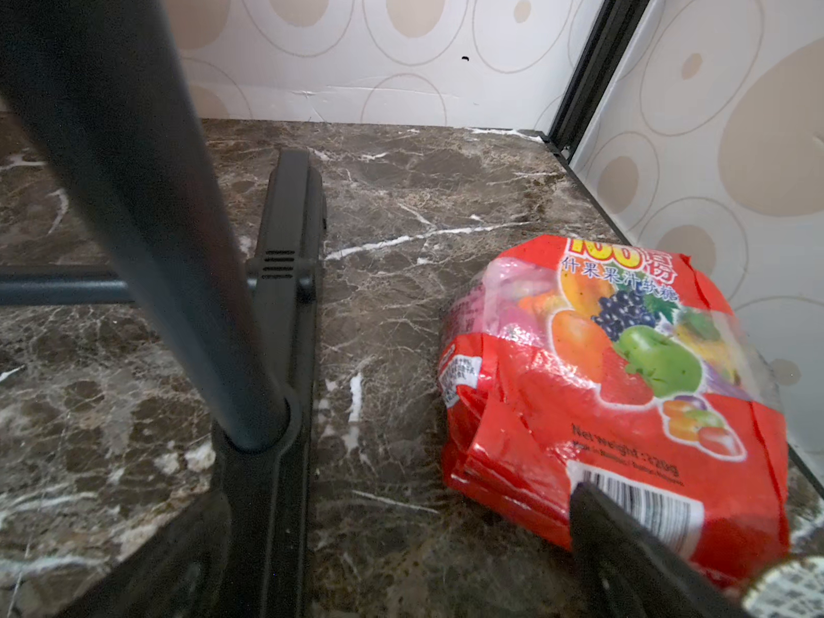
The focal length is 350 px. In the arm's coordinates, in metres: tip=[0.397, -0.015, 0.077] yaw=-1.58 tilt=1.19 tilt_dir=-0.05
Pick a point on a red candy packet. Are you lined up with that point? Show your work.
Red candy packet: at (630, 373)
Going straight down, the gripper lands at: (385, 548)
Error right in the image ~ 0.106 m
Error up in the image ~ 0.059 m
Image right, in the arm's axes = (cos(yaw), sin(yaw)) = (cos(-1.58), sin(-1.58)) = (-0.009, -1.000)
Image up, in the arm's axes = (-sin(yaw), cos(yaw)) = (1.000, -0.009)
Move = error right * image right + error up * image up = 0.106 * (-0.009, -1.000) + 0.059 * (1.000, -0.009) = (0.058, -0.107) m
Goal = tip + move = (0.397, -0.015) + (0.058, -0.107) = (0.455, -0.122) m
Length of the move = sqrt(0.058**2 + (-0.107)**2) = 0.122 m
Lined up (within 0.02 m)? 0.122 >= 0.02, so no
